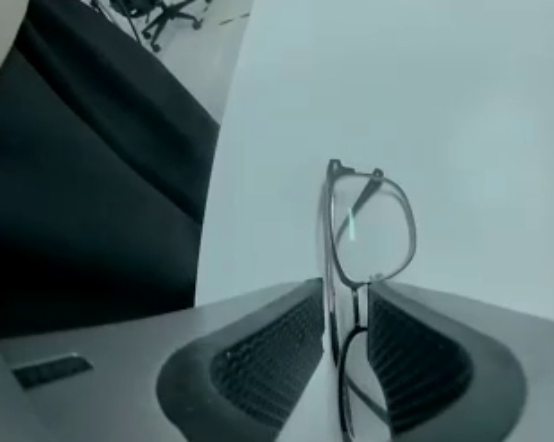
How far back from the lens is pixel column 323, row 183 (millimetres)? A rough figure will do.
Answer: 166 mm
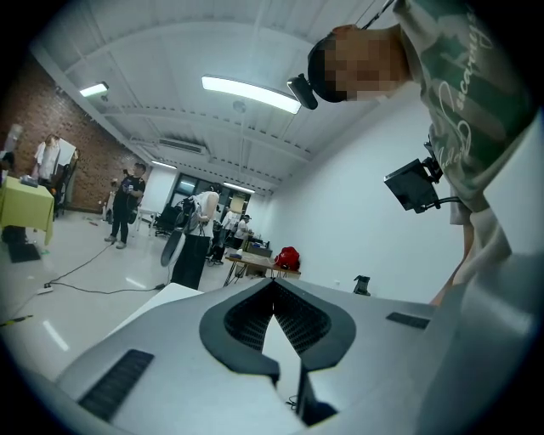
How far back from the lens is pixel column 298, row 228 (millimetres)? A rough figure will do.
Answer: 2166 mm
